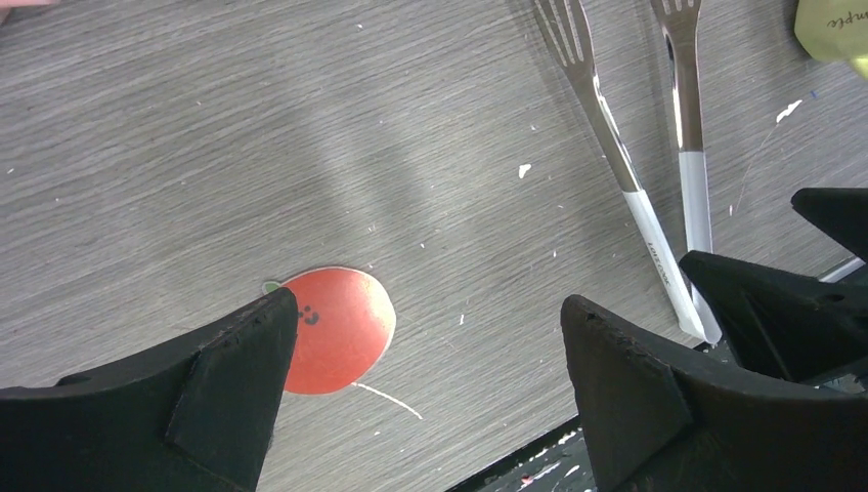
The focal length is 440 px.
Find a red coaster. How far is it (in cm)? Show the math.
Position in the image: (348, 318)
Opposite edges: (338, 266), (341, 388)
Size in the image = √((341 - 338)² + (388 - 266)²) = 122 px
Actual size ≈ 7.8 cm
Distance from the camera = focal length · actual size / size in the image = 440 · 7.8 / 122 = 28.1 cm
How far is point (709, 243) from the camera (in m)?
0.344
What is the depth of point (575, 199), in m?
0.304
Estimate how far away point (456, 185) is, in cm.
27.8
